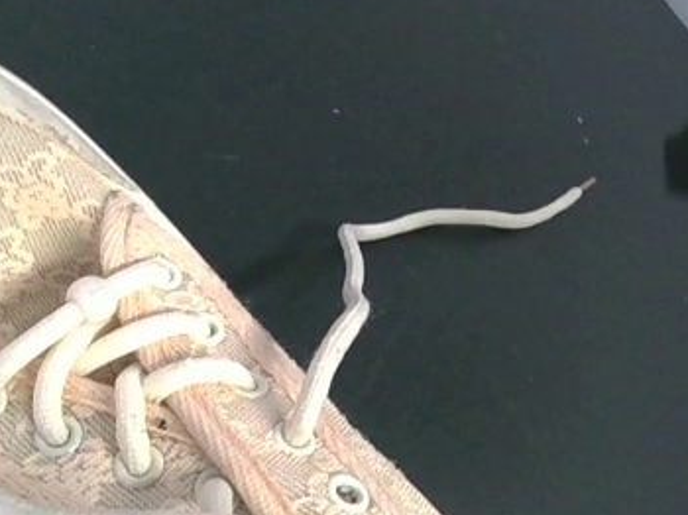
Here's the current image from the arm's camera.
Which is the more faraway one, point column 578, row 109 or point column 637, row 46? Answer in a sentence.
That's point column 637, row 46.

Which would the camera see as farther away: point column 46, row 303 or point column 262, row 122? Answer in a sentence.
I think point column 262, row 122.

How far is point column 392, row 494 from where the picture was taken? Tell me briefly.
About 0.148 m.

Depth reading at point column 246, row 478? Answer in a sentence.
I'd estimate 0.135 m.

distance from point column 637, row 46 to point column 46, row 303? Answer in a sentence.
The distance is about 0.448 m.

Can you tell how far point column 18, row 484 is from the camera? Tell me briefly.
0.130 m.

